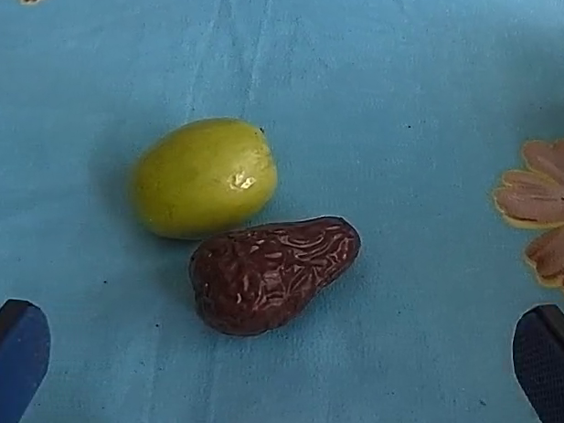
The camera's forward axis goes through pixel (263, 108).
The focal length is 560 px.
- Hey, could you tell me where the dark wrinkled date sits relative to the gripper camera? Give me x, y, z in millimeters, with the axes defined as x right, y down, z forward.
= [-1, 38, 157]
